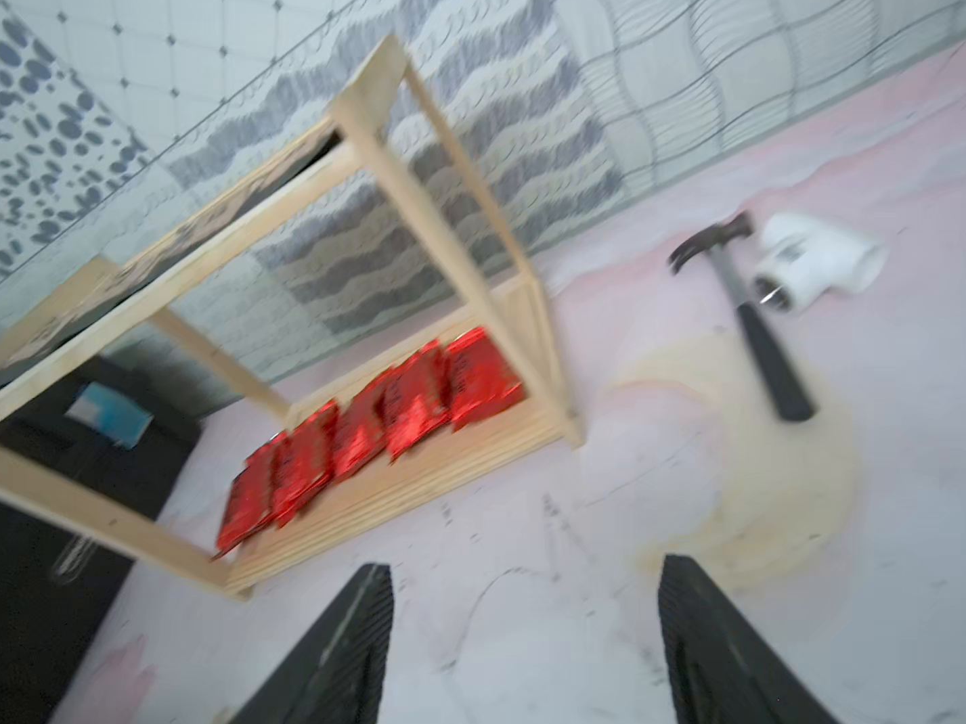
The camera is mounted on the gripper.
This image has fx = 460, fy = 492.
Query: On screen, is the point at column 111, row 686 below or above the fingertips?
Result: Below
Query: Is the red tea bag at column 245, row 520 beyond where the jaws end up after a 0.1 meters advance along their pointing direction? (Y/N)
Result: Y
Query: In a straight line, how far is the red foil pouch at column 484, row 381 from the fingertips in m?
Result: 0.232 meters
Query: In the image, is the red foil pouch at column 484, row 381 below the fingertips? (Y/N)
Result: N
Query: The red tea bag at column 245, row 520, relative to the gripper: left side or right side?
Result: Left
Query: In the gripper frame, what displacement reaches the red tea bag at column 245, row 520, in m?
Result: Left by 0.217 meters; down by 0.199 meters; forward by 0.189 meters
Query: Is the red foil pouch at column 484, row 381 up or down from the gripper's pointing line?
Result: Down
